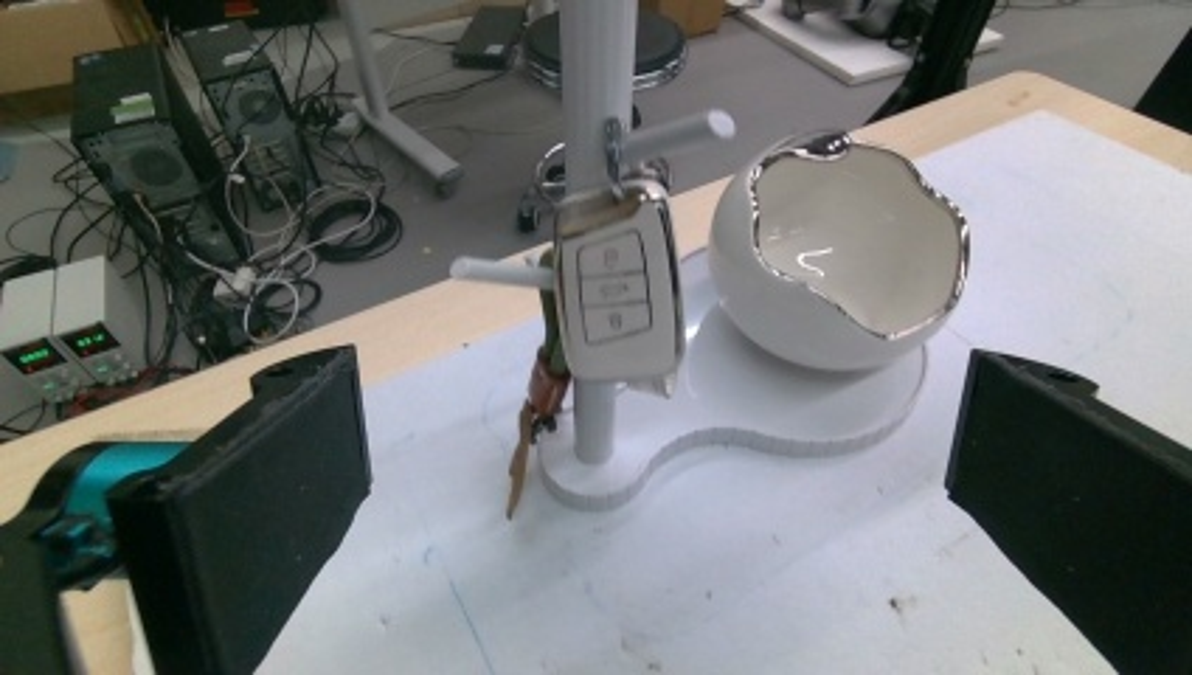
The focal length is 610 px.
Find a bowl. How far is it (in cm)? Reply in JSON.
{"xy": [841, 254], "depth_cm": 37.1}
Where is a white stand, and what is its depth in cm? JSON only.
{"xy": [597, 94], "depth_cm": 16.3}
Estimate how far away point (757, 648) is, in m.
0.265
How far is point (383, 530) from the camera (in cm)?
30.1
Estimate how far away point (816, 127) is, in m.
1.810
